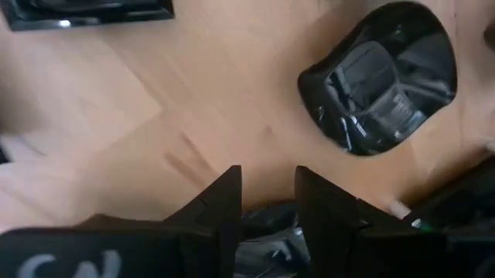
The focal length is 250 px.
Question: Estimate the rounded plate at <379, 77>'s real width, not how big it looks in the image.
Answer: Somewhere near 83 millimetres.

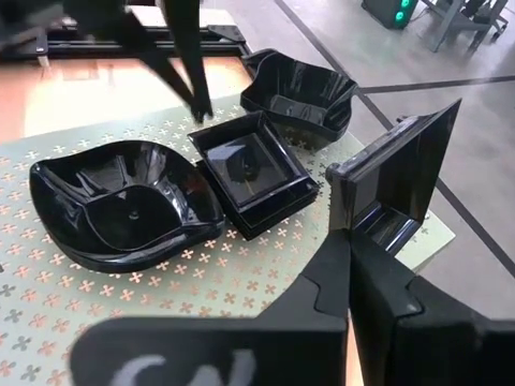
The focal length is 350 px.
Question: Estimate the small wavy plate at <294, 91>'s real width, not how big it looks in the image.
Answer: Somewhere near 89 millimetres.

